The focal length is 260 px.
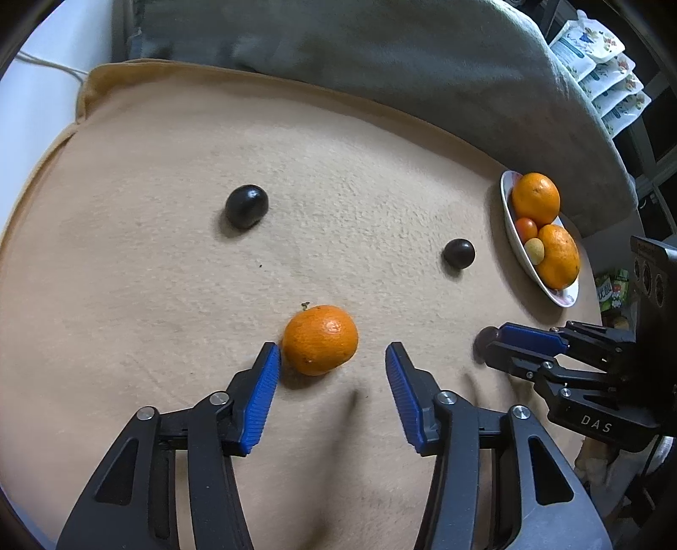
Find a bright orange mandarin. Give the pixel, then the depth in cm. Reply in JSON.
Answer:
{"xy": [320, 340], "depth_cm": 11.2}

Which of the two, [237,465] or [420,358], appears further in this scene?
[420,358]

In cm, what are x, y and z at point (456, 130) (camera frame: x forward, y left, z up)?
(22.5, -13.6, 16.4)

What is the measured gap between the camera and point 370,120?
0.728ft

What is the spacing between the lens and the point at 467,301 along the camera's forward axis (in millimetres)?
184

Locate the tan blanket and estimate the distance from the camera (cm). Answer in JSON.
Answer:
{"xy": [169, 296], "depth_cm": 12.1}

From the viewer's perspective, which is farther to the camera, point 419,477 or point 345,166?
point 345,166

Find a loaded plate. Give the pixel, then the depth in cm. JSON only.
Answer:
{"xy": [514, 230], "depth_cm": 19.7}

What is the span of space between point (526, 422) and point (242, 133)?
23.8 cm

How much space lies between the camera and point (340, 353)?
0.115m

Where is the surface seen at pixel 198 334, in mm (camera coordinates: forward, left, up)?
(120, 70, -28)

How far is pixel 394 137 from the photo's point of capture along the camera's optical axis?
225mm

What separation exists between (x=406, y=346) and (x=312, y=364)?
6.9 cm

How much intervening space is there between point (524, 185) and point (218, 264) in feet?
0.989

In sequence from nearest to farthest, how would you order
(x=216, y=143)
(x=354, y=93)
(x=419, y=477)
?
(x=419, y=477), (x=216, y=143), (x=354, y=93)

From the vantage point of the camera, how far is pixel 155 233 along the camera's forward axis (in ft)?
0.421

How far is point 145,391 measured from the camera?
3.91 inches

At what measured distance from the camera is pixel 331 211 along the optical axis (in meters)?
0.172

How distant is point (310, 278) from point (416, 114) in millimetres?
207

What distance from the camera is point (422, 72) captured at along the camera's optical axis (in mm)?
169

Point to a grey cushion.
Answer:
(381, 55)
